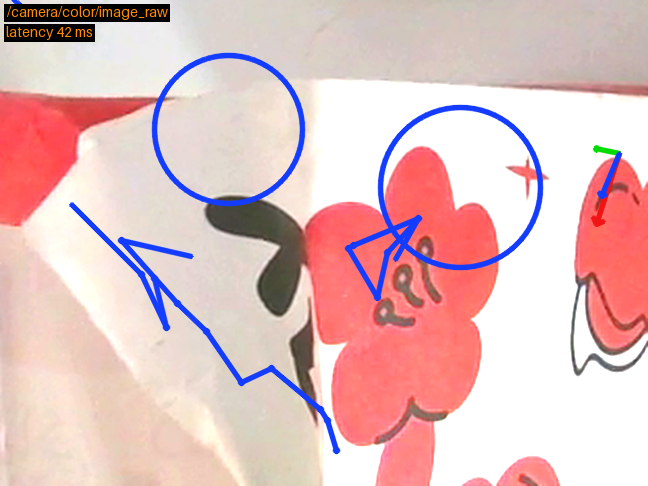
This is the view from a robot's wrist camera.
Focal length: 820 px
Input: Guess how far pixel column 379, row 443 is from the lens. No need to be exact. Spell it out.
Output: Twelve centimetres
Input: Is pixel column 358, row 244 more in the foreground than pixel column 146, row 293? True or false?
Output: False
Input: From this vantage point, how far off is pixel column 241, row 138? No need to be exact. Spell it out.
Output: Nine centimetres
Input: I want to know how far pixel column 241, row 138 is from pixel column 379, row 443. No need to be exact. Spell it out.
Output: Five centimetres
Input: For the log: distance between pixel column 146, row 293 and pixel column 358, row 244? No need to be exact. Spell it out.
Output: Four centimetres
